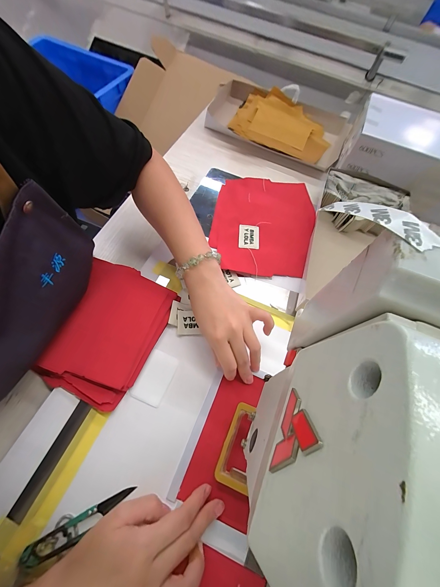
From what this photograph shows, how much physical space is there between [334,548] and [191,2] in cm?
132.8

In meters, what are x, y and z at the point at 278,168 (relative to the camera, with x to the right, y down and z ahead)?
(0.134, -0.289, 0.525)

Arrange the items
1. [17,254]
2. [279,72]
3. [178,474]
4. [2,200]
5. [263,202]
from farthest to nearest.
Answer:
[279,72] → [263,202] → [178,474] → [17,254] → [2,200]

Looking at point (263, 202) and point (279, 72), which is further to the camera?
point (279, 72)

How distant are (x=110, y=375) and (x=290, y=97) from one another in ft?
2.452

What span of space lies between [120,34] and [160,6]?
0.559ft

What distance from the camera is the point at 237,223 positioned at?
1.346 ft

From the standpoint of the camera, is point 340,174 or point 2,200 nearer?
point 2,200

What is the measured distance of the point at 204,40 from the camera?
0.808 meters

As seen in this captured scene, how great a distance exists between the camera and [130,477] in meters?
0.253

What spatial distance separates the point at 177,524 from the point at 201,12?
133.6cm

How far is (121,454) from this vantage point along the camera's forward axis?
263mm

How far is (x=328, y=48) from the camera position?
0.839 meters

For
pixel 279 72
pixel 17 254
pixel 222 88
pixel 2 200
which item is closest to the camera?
pixel 2 200

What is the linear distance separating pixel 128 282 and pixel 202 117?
460 millimetres

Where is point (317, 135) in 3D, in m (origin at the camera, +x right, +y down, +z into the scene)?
(0.248, -0.401, 0.577)

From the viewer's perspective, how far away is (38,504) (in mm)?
238

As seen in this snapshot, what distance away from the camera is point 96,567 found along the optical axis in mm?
193

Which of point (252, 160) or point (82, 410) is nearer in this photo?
point (82, 410)

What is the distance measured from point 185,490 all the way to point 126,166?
37.4 cm

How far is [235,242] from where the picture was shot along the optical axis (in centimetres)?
39.6

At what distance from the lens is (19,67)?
16.9 cm

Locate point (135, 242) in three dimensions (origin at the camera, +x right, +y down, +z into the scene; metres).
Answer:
(-0.153, -0.092, 0.415)
